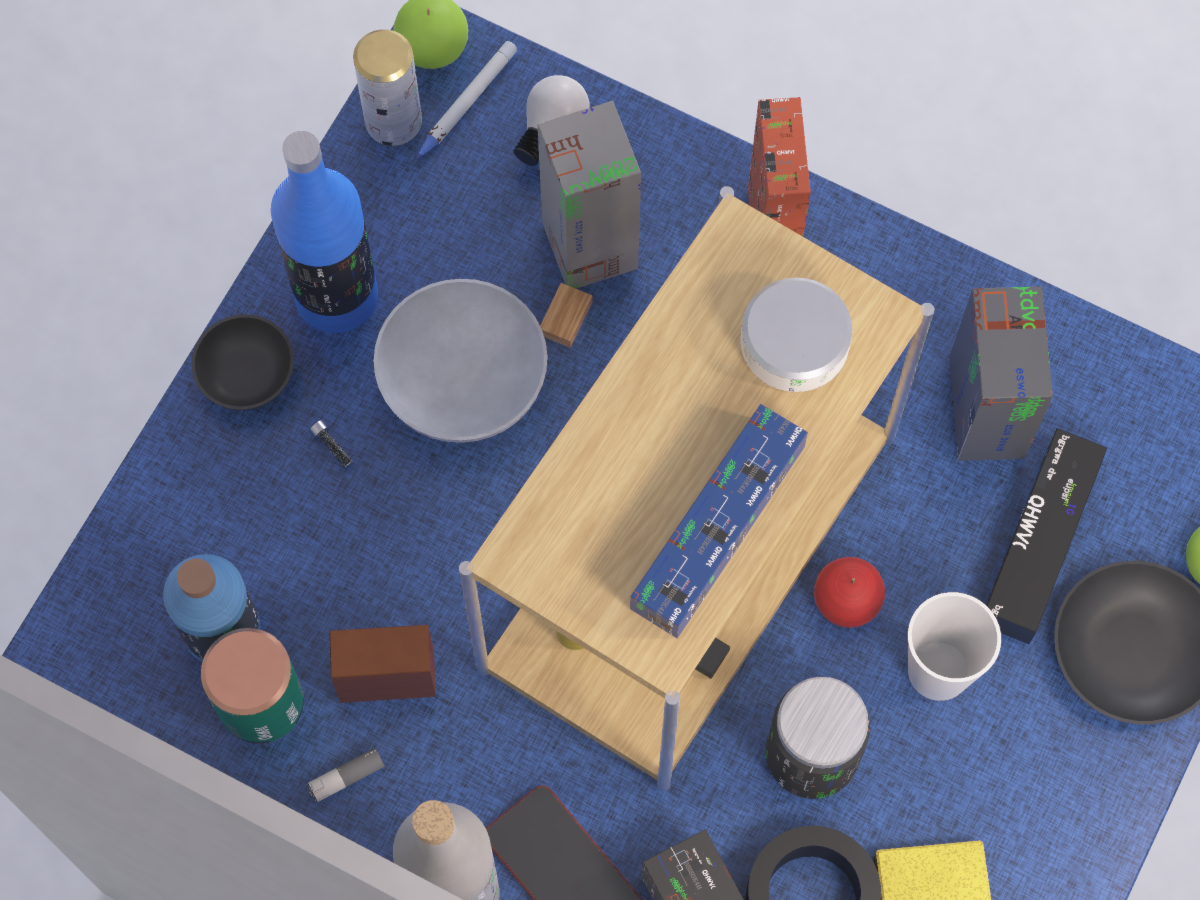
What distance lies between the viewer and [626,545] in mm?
2007

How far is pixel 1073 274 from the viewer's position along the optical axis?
10.685 feet

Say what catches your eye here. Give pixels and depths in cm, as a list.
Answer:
- bolt (330,443): 234.0 cm
- bottle (448,850): 197.7 cm

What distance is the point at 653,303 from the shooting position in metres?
2.07

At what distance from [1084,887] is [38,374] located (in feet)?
5.07

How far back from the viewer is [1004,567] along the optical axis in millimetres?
2271

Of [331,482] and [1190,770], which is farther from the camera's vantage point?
[1190,770]

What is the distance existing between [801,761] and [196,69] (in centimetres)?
157.1

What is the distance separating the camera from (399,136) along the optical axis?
2.43 metres

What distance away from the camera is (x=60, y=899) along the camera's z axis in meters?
3.00

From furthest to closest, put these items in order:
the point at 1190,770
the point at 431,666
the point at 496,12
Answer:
the point at 496,12
the point at 1190,770
the point at 431,666

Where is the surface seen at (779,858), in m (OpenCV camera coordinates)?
(0.148, 0.338, 2.179)

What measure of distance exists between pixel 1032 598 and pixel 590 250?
1.612ft

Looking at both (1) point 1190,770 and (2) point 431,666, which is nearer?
(2) point 431,666

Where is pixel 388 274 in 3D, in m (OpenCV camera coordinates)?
(-0.193, -0.160, 2.408)

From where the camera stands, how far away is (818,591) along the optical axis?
7.430 ft

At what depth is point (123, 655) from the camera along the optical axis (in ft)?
7.50

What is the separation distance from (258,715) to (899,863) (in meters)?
0.55
